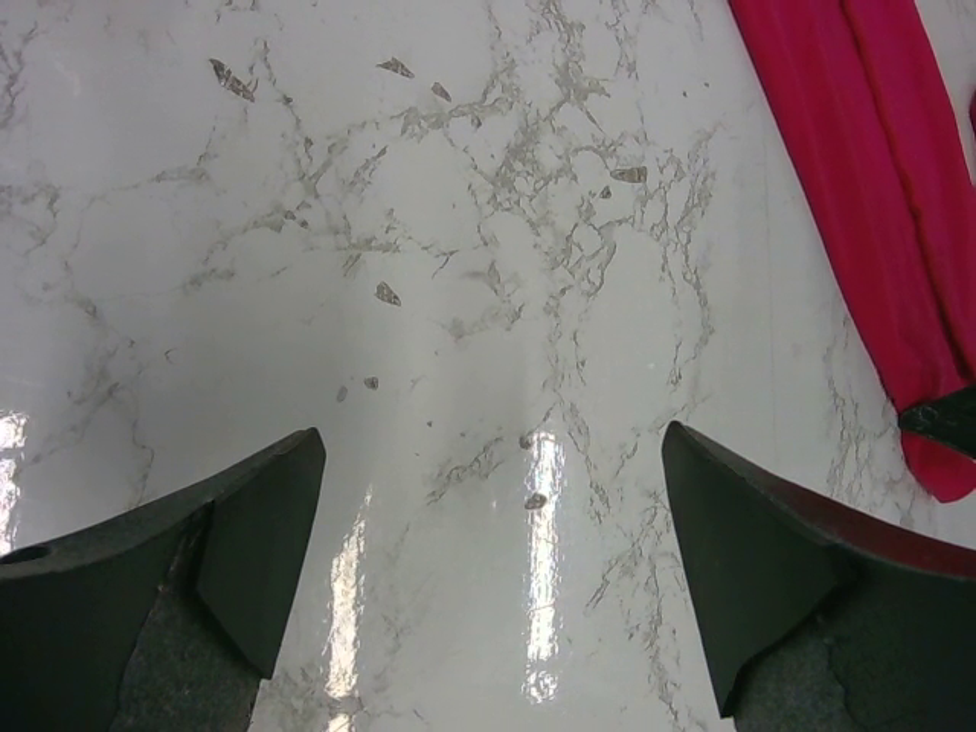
Q: What's the remaining forward stroke to the crimson cloth at column 845, row 67, in mm? Tell me briefly.
A: Around 325 millimetres forward.
Q: How far is the crimson cloth at column 845, row 67 laterally from where the fingertips are, in mm? Tell me briefly.
A: 235 millimetres right or so.
